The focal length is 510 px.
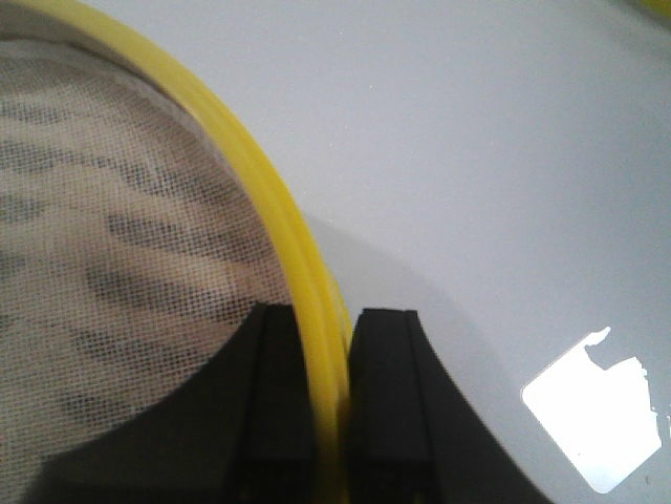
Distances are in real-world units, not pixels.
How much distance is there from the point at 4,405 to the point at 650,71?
10.96 inches

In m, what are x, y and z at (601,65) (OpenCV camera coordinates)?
(0.122, -0.075, 0.238)

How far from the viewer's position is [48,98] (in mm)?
140

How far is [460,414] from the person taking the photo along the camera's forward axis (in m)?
0.08

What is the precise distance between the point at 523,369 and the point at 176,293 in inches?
5.72

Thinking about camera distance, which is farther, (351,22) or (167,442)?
(351,22)

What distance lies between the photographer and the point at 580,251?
0.722ft

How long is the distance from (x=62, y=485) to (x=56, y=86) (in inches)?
4.42

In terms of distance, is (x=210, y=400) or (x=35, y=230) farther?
(x=35, y=230)

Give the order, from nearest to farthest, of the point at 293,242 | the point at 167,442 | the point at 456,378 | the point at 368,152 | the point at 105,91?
the point at 167,442 → the point at 293,242 → the point at 105,91 → the point at 456,378 → the point at 368,152

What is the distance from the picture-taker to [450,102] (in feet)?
0.78

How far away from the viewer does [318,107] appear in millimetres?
239

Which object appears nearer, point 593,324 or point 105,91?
point 105,91

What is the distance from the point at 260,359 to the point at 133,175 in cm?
7.3

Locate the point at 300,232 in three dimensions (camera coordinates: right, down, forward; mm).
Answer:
(-7, 1, 95)

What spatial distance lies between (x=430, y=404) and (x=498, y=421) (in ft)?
0.47

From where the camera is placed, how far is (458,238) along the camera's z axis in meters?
0.22

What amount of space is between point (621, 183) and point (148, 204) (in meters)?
0.20

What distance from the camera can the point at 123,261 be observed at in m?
0.14

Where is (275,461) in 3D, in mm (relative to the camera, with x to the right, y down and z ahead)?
(-8, 32, 71)

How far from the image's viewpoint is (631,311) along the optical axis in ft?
0.70

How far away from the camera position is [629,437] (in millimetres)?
204

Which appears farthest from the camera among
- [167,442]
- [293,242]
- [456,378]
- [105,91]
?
[456,378]
